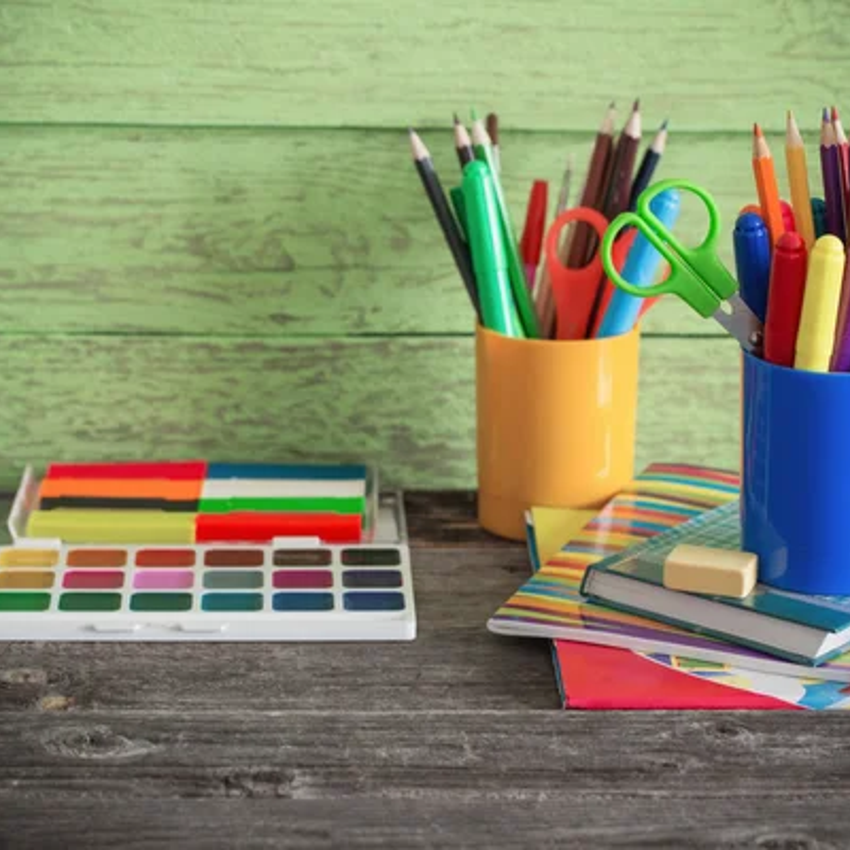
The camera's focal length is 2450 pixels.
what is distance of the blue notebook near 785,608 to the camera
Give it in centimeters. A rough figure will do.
104
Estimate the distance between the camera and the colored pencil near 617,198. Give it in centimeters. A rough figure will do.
114
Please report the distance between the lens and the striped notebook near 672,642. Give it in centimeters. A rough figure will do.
105
